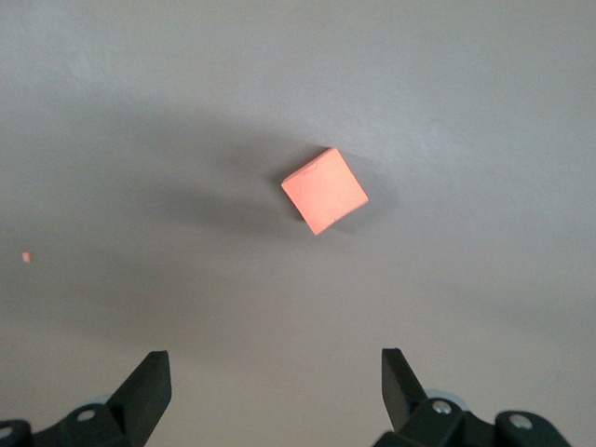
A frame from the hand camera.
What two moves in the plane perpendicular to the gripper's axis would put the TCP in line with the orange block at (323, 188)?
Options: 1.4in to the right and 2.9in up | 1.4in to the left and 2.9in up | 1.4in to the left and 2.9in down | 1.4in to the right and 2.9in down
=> 1.4in to the right and 2.9in up
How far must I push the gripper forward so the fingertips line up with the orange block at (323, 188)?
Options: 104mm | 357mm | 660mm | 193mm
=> 193mm
